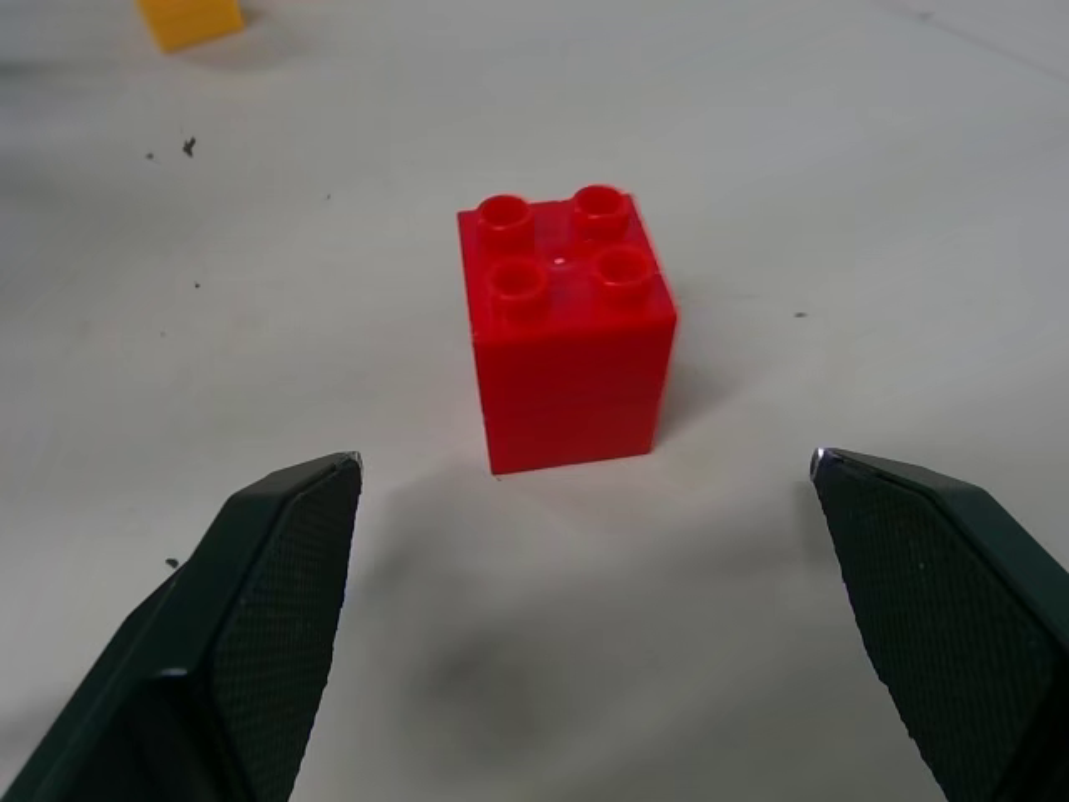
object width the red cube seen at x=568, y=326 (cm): 3
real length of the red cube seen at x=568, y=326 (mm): 46
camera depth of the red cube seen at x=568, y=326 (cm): 10
